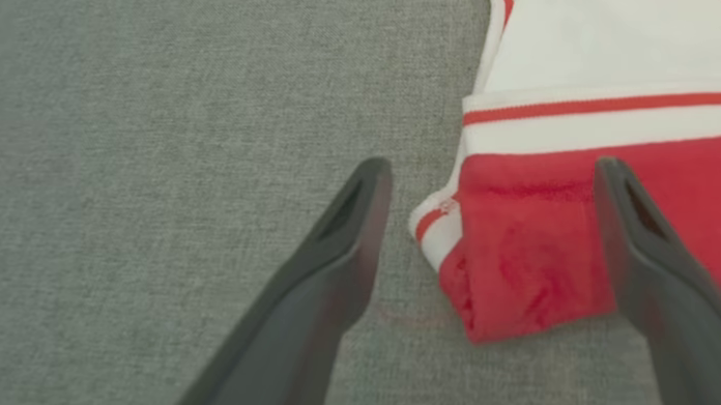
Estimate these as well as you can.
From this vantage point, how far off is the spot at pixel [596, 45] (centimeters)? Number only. 13.9
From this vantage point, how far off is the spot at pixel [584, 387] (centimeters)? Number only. 11.3
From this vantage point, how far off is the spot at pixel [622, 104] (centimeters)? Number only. 11.7
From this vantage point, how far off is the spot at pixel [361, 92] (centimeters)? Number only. 16.7
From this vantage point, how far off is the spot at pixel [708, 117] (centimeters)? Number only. 11.2
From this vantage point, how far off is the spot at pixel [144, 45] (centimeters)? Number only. 21.3
